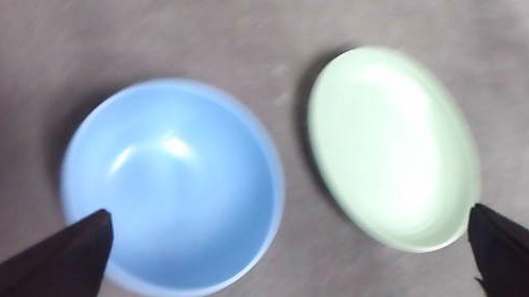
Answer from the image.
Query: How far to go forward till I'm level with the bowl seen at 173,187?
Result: 20.3 cm
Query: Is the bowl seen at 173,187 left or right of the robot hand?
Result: left
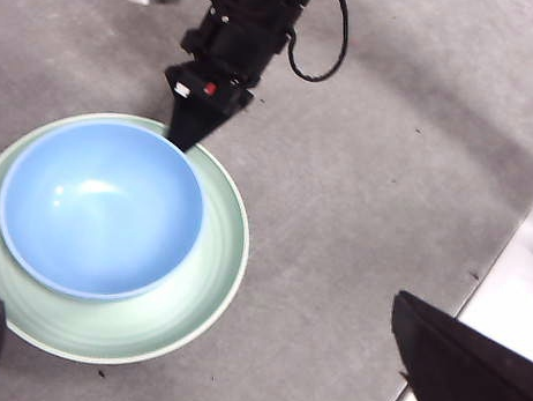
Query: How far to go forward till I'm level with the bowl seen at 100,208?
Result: 27.9 cm
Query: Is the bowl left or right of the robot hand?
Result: left
